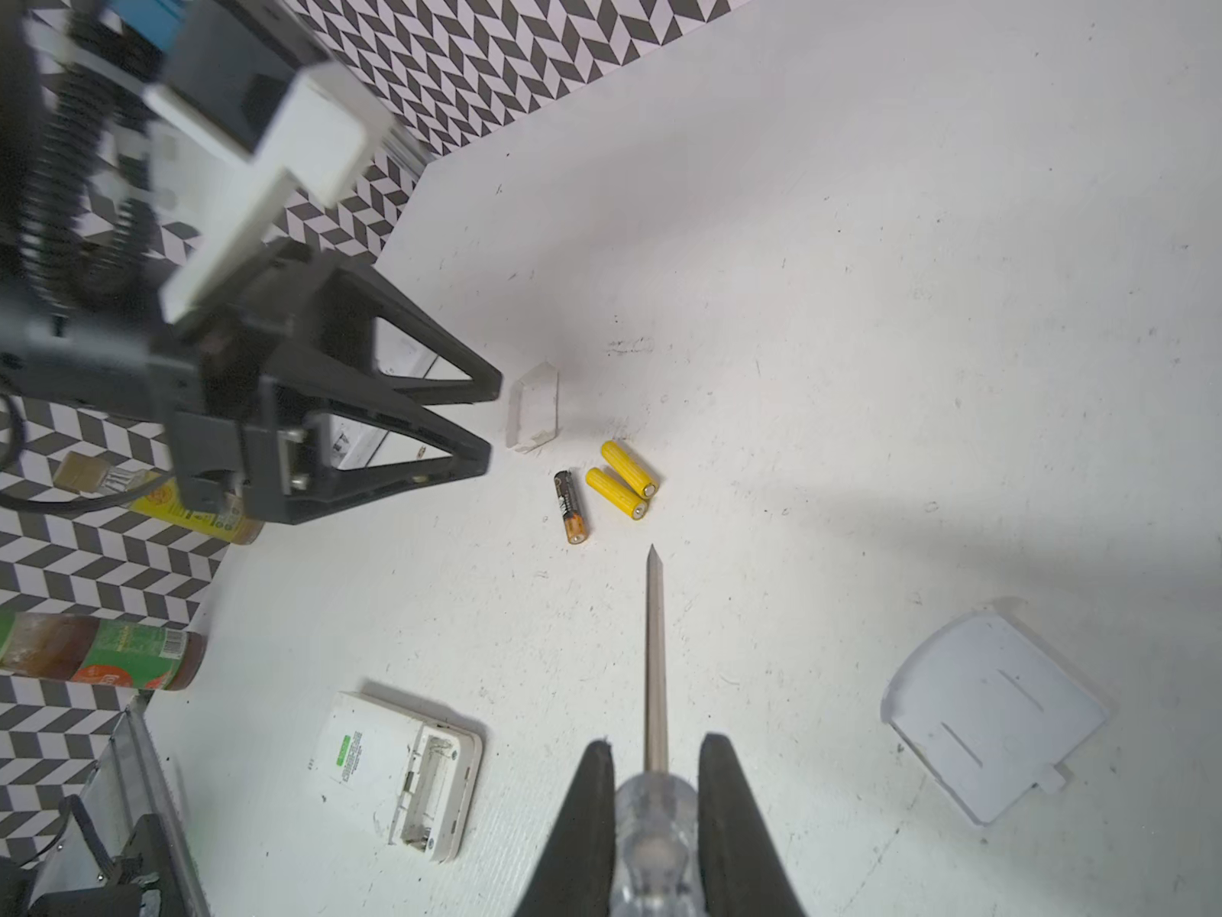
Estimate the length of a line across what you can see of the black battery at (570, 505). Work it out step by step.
Physical span ≈ 4.4 cm
Endpoints: (561, 471), (580, 543)
Apparent span = √((580 − 561)² + (543 − 471)²) = 74 px
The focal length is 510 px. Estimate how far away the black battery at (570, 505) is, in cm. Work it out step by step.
Depth = focal length × physical span / apparent span = 510 × 4.4 / 74 = 30.3 cm
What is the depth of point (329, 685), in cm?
36.7
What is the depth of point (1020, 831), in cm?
14.2
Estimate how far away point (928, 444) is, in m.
0.20
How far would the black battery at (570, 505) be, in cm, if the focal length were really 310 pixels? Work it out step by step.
Depth = focal length × physical span / apparent span = 310 × 4.4 / 74 = 18.4 cm
